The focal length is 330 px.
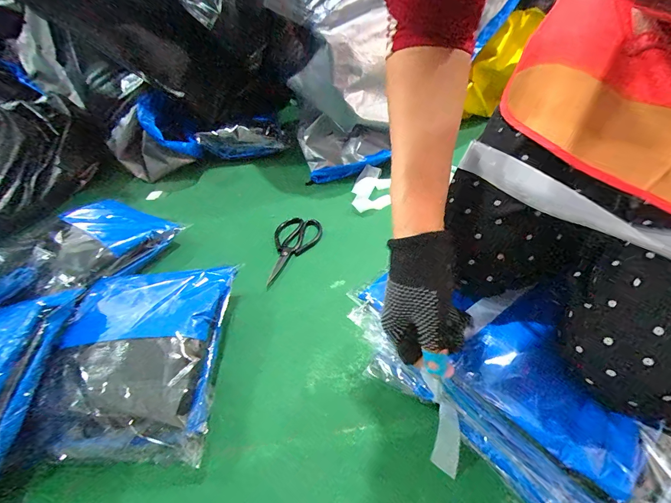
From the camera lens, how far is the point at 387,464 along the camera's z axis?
0.397 metres

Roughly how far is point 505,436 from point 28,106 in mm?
1134

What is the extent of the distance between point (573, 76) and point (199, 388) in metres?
0.551

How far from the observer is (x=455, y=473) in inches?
14.94

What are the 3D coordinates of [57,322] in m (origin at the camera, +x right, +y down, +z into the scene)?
(-0.372, 0.096, 0.442)

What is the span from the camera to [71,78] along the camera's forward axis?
1.173m

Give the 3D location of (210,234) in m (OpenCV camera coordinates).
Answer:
(-0.284, -0.039, 0.752)

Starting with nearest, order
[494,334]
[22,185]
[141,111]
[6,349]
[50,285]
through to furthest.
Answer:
[494,334], [6,349], [50,285], [22,185], [141,111]

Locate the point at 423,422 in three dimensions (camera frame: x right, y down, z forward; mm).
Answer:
(111, 216, 417)

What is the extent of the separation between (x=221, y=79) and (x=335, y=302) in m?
0.863

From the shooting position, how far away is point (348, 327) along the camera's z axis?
0.539 m

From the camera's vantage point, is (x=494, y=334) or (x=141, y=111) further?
(x=141, y=111)

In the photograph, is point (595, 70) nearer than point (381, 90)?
Yes

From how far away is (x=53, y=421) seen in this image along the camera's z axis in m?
0.392

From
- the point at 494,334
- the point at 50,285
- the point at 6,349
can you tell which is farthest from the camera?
the point at 50,285

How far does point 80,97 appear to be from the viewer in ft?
3.666

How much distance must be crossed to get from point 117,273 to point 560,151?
0.698 m

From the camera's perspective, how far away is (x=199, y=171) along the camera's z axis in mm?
946

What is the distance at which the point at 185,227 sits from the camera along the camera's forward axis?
2.316ft

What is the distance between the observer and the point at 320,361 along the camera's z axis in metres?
0.502

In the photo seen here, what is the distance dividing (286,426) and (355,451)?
94mm

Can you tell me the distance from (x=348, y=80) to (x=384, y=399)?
66.7cm

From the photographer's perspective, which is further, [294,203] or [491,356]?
[294,203]
